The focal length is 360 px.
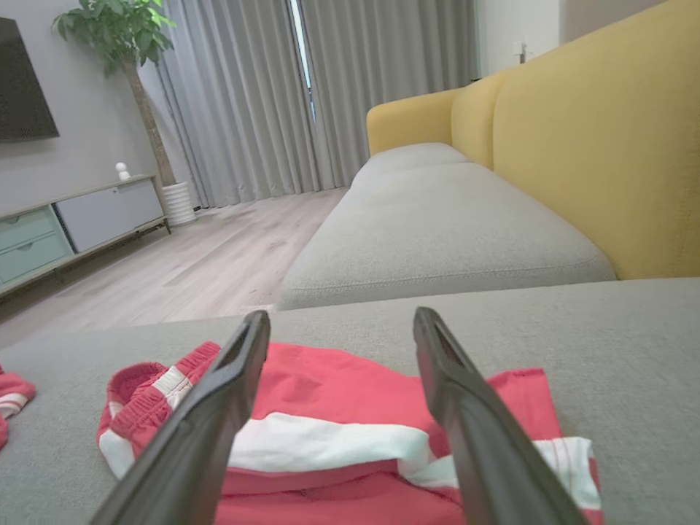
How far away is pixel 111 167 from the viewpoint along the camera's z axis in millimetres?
2827

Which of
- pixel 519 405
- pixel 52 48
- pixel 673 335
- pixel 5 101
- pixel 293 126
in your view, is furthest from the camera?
pixel 293 126

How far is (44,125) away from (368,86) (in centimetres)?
248.7

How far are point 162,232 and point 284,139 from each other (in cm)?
145.8

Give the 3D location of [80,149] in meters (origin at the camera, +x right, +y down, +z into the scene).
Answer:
(-1.958, -0.827, 2.570)

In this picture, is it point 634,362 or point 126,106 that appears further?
point 126,106

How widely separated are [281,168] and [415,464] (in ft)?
12.354

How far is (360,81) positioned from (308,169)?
925mm

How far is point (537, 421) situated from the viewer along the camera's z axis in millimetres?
198

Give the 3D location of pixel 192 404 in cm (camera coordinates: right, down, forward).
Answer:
(-3.4, 3.0, 7.3)

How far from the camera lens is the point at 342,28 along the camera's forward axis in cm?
323.1

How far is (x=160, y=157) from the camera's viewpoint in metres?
3.153

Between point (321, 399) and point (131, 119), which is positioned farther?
point (131, 119)

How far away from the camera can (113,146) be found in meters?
2.870

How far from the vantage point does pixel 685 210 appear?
469mm

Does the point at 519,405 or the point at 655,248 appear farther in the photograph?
the point at 655,248

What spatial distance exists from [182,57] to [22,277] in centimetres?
262.3

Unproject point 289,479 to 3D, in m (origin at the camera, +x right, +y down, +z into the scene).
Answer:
(-0.031, 0.113, 0.176)

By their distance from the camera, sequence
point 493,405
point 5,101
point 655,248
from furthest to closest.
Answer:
point 5,101 → point 655,248 → point 493,405

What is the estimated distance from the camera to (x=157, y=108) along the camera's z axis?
3375 millimetres

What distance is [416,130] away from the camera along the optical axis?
8.595 ft

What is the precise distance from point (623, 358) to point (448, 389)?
10.72 inches

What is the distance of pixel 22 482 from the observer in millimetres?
235
